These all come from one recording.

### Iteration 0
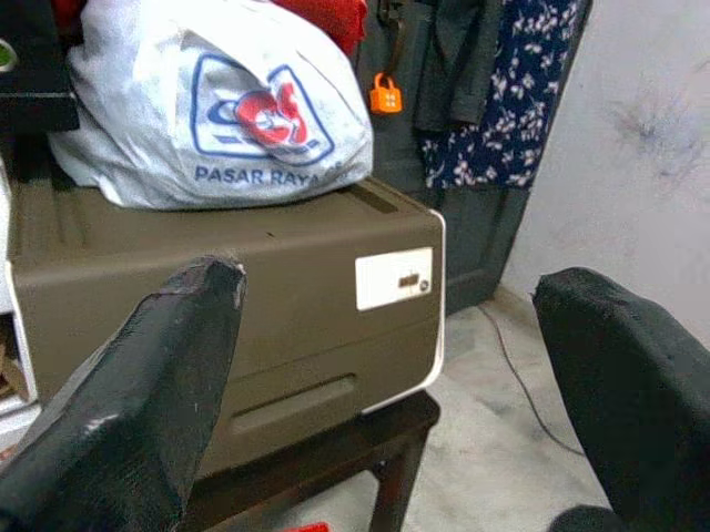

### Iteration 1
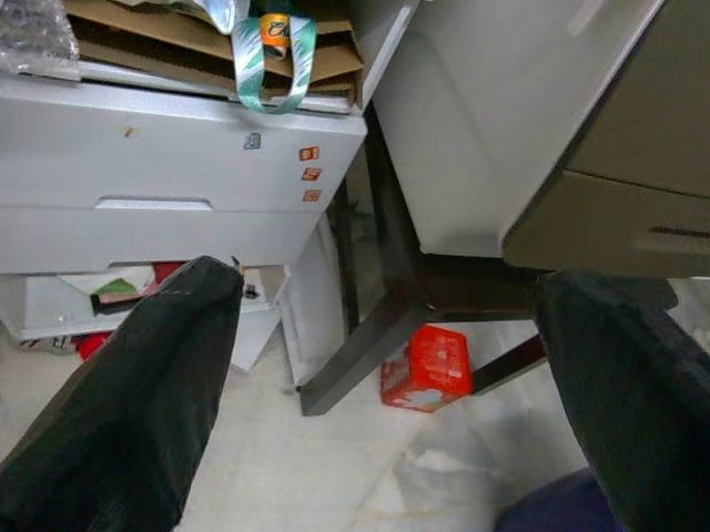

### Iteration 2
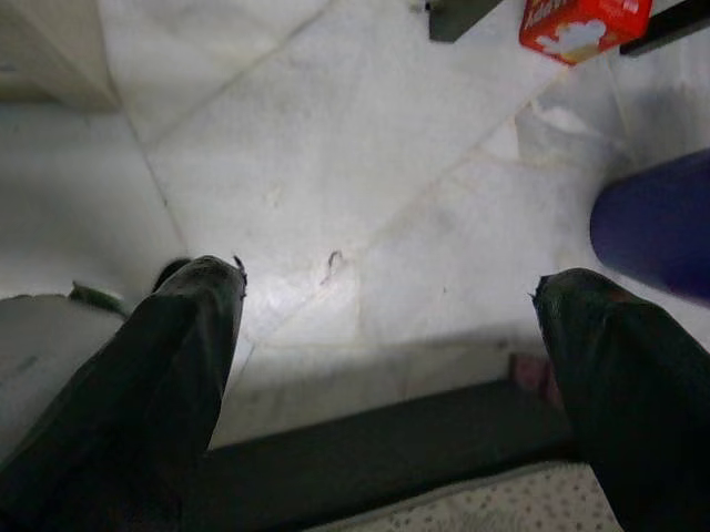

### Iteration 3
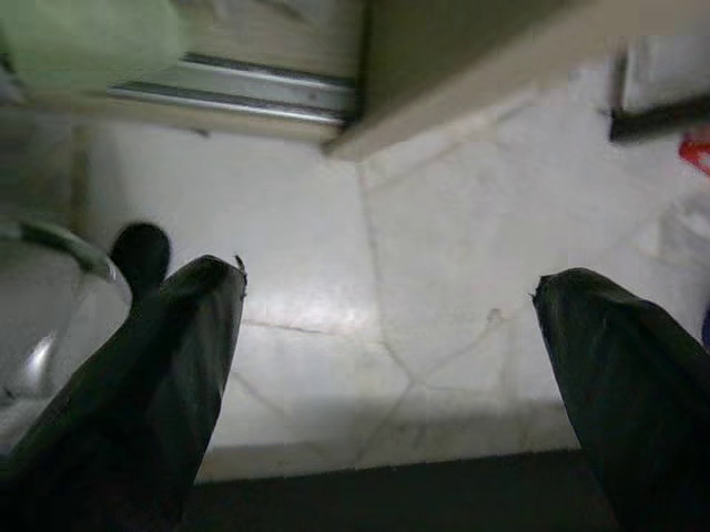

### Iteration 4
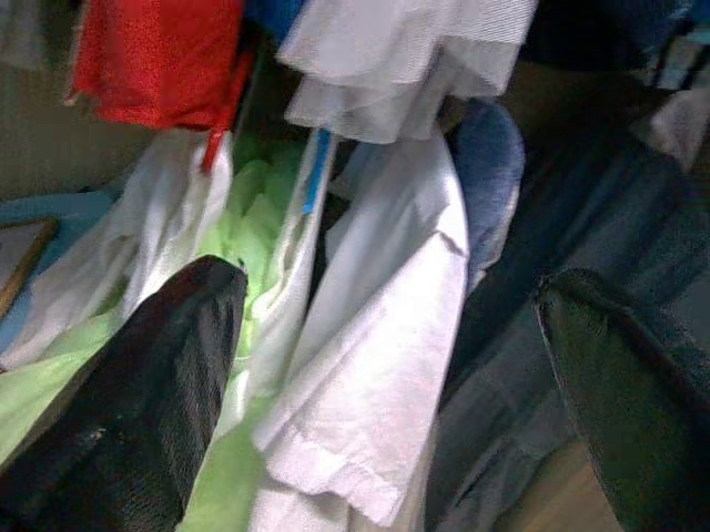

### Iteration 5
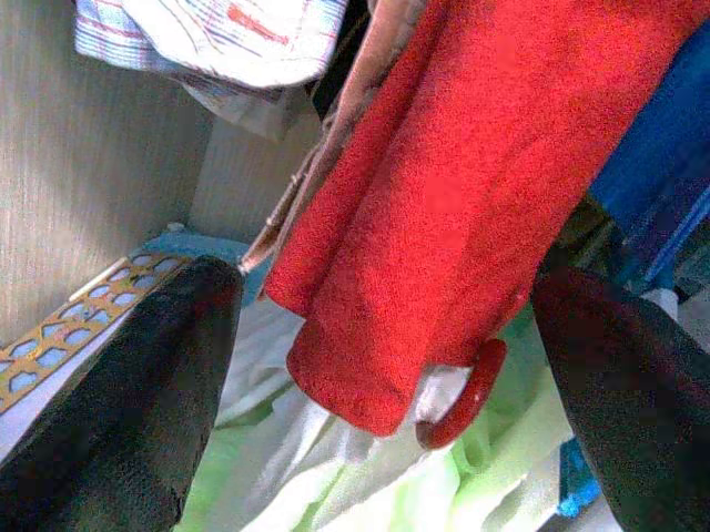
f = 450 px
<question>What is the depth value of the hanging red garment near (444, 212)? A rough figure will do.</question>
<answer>around 8 cm</answer>
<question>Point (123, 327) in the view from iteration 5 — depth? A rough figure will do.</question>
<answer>around 7 cm</answer>
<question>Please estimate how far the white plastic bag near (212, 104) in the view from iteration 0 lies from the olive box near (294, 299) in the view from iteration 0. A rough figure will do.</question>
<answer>around 20 cm</answer>
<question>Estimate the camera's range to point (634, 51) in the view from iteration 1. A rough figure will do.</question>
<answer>around 22 cm</answer>
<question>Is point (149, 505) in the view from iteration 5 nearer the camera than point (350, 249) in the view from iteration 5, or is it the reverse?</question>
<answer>point (149, 505) in the view from iteration 5</answer>
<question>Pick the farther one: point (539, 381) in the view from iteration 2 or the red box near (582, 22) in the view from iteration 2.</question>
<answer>point (539, 381) in the view from iteration 2</answer>
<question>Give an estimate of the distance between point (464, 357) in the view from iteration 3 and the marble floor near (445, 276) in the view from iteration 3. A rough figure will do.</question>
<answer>around 14 cm</answer>
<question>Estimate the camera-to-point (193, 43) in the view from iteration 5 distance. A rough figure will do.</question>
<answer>around 11 cm</answer>
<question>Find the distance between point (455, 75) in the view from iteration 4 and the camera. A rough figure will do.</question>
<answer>around 19 cm</answer>
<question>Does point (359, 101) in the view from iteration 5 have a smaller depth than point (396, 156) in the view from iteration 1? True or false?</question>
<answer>true</answer>
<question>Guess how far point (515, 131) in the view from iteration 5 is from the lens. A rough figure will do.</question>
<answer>around 8 cm</answer>
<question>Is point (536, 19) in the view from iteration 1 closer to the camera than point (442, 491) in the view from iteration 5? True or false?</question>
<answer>false</answer>
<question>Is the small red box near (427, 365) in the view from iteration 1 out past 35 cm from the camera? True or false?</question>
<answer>true</answer>
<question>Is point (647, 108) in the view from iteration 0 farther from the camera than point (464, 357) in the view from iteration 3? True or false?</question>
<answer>true</answer>
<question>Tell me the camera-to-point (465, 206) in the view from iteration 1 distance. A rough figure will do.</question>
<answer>around 35 cm</answer>
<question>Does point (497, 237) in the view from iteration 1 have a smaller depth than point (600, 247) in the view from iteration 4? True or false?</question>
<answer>true</answer>
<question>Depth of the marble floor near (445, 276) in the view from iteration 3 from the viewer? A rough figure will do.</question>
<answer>around 69 cm</answer>
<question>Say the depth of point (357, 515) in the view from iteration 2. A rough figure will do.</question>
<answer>around 46 cm</answer>
